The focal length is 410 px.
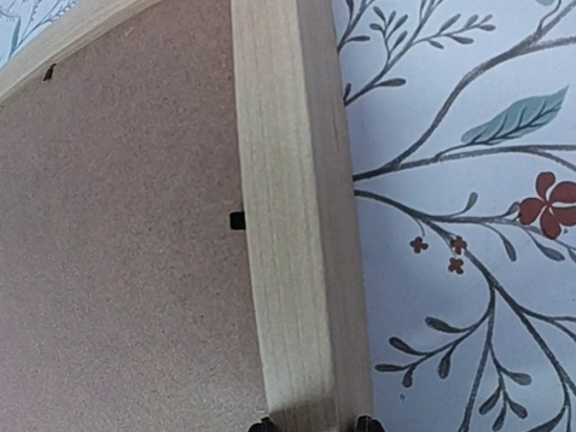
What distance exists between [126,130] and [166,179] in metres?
0.03

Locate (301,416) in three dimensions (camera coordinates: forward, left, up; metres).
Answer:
(0.085, -0.003, -0.045)

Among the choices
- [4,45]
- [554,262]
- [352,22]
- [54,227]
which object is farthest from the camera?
[4,45]

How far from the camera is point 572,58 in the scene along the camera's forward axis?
79 mm

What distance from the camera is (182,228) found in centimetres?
12.1

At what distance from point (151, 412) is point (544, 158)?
0.14 metres

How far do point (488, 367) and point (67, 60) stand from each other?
18.6cm

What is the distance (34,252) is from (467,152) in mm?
174

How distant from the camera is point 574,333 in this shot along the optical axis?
80mm

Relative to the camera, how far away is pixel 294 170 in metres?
0.09

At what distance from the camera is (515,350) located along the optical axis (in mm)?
87

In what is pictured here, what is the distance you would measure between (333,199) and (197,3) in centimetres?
8.0

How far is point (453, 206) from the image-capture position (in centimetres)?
9.5

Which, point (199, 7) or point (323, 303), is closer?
point (323, 303)

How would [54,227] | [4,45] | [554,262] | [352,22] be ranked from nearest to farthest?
[554,262]
[352,22]
[54,227]
[4,45]

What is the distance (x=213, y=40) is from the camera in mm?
116

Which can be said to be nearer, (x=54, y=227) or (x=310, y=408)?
(x=310, y=408)

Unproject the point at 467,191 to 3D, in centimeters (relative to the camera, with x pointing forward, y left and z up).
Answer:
(9.3, -4.3, 0.6)

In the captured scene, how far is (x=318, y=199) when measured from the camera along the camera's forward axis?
8.7 centimetres

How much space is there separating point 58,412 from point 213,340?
0.11 m

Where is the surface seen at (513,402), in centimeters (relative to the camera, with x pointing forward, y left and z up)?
(8.6, -5.7, -4.7)

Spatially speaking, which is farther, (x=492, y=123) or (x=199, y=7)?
(x=199, y=7)

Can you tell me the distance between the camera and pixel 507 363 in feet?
0.29
